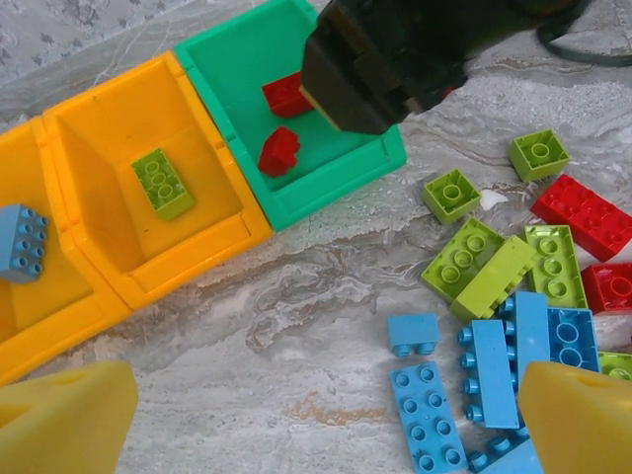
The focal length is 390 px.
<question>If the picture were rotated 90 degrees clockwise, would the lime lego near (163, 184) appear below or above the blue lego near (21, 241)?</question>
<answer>below</answer>
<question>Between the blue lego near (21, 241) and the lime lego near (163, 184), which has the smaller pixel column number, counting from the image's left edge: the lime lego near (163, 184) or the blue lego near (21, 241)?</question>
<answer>the blue lego</answer>
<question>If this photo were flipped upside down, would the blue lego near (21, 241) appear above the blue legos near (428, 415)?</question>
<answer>no</answer>
